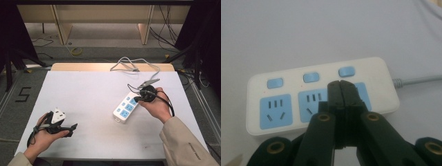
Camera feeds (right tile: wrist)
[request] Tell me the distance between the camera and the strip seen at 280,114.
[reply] ~15.7 cm.
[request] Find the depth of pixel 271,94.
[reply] ~16.5 cm.
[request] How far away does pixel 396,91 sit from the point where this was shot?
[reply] ~20.2 cm.
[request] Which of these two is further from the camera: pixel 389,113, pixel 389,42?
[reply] Pixel 389,42.
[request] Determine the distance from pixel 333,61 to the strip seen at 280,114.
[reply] ~10.7 cm.
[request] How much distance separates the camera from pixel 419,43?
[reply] ~23.5 cm.
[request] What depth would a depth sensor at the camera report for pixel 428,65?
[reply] ~22.1 cm.
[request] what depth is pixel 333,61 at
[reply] ~21.9 cm.
